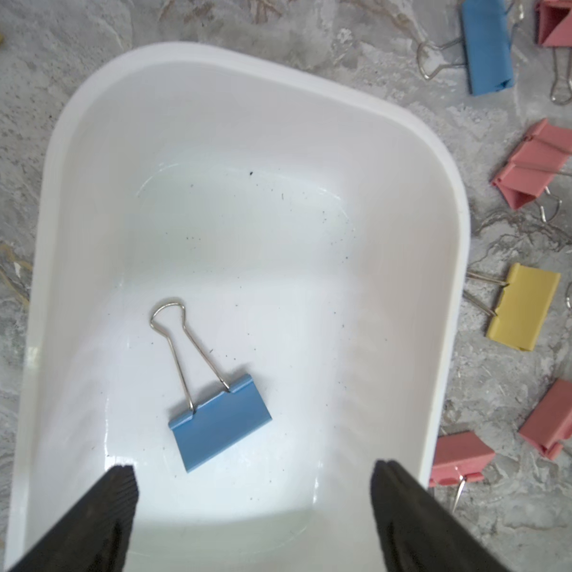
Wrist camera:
Q1. Let me know the length of the yellow clip @ (530, 289). Write numbers in words.
A1. Five centimetres.

Q2. In the actual world, the pink clip @ (549, 425) is how far from the blue binder clip @ (485, 34)? Write numbers in words.
A2. Twenty-four centimetres.

Q3. Give me the range from the camera to the blue binder clip @ (485, 34). Write numbers in words.
A3. Nineteen centimetres.

Q4. Depth of the yellow clip @ (530, 289) from the viewer? Write numbers in words.
A4. Twenty-one centimetres.

